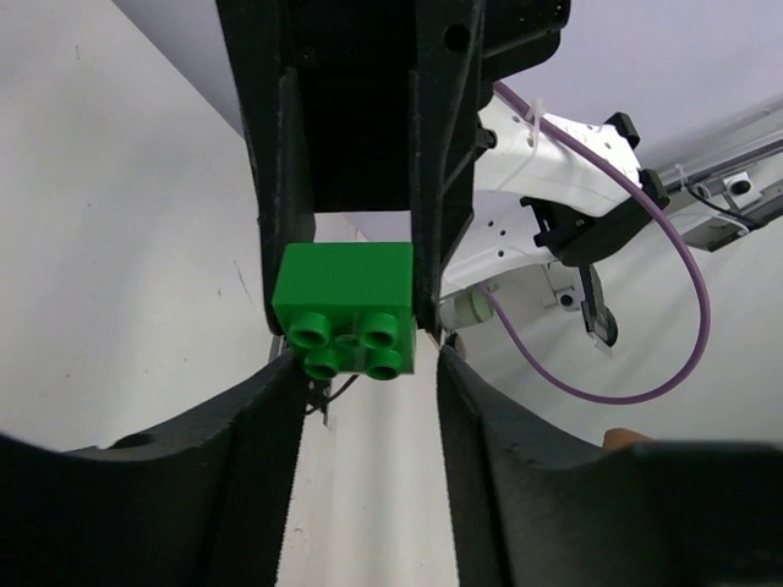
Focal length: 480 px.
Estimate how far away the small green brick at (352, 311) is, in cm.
10.9
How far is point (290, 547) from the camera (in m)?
0.497
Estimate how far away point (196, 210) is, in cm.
56.1
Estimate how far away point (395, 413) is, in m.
0.807
